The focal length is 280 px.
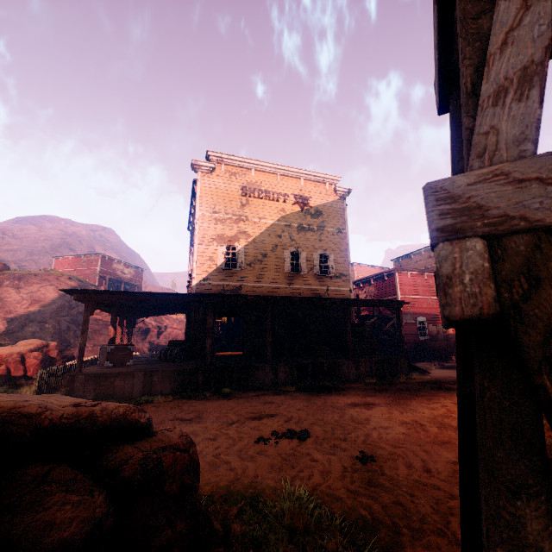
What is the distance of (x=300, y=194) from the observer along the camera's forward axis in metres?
18.3

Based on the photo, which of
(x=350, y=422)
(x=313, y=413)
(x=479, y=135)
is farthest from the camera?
(x=313, y=413)

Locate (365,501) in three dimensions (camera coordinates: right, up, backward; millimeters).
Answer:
(1122, -2835, -3469)

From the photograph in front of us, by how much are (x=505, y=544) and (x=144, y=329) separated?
100 feet

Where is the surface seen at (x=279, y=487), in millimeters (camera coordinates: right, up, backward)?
(42, -2946, -3840)

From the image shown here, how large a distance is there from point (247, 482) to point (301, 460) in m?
1.12

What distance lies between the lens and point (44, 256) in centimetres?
6588

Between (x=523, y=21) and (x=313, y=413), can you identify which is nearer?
(x=523, y=21)

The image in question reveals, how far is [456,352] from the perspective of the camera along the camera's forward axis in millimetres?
1654

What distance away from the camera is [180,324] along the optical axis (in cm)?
3159

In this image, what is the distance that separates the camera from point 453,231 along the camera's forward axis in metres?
0.70

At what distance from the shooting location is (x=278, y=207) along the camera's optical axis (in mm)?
17531

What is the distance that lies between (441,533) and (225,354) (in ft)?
54.4

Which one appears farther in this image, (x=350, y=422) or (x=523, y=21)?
(x=350, y=422)

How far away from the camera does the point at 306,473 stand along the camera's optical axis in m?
4.16

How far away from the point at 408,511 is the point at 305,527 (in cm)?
138

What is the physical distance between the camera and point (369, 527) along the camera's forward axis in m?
3.00

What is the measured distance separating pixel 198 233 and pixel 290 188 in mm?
6795

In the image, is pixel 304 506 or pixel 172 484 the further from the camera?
pixel 304 506

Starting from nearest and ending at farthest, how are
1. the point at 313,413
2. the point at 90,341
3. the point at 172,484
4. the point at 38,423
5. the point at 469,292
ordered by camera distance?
the point at 469,292 < the point at 38,423 < the point at 172,484 < the point at 313,413 < the point at 90,341

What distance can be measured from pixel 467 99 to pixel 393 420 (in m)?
7.52

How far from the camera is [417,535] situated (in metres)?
2.88

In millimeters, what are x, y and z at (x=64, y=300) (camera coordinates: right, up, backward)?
(-18005, -2090, -23469)
